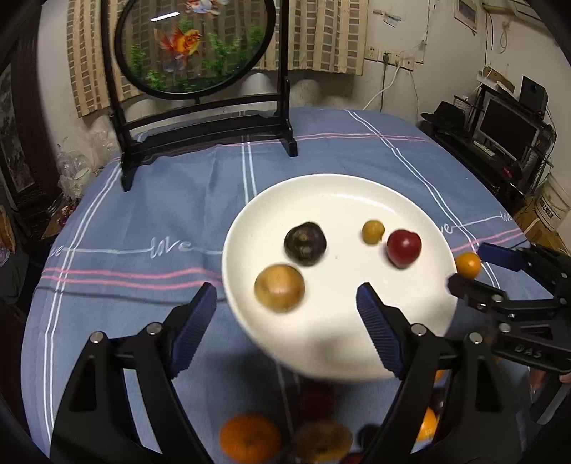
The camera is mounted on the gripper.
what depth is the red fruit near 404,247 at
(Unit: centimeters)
20.5 cm.
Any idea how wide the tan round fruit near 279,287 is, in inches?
1.7 in.
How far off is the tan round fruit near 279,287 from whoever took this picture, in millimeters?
179 mm.
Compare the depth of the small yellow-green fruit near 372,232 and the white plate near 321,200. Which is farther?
The white plate.
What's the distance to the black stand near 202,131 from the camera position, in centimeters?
38.9 cm.
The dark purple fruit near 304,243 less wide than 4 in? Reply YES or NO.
YES.
